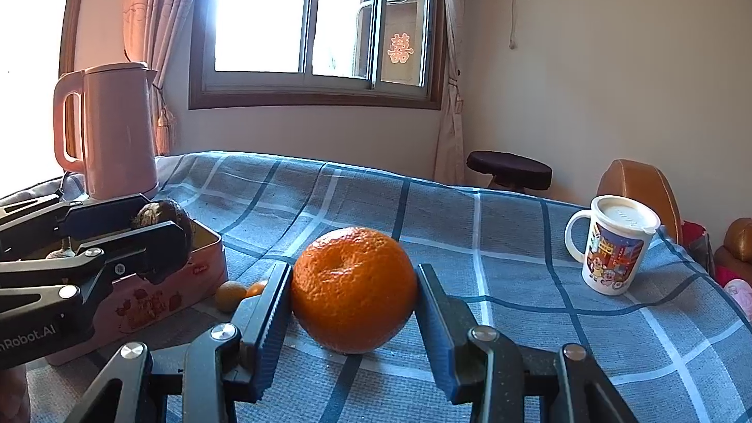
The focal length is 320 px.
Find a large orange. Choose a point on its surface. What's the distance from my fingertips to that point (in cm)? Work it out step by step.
Where the fingertips would meet: pixel (353, 276), depth: about 12.9 cm
Large orange: pixel (354, 279), depth: about 9.8 cm
Ahead = object depth - fingertip depth = 9.8 - 12.9 = -3.1 cm
Right of the fingertips: about 0.0 cm
Down from the fingertips: about -0.8 cm
Straight-line distance = sqrt(ahead^2 + right^2 + down^2) = sqrt((-3.1)^2 + 0.0^2 + (-0.8)^2) = 3.2 cm
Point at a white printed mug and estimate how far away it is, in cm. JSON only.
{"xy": [621, 228], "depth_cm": 24.6}
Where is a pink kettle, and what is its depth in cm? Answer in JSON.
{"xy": [115, 162], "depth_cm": 40.4}
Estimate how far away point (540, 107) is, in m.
2.06
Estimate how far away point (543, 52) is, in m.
1.93
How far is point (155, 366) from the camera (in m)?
0.06
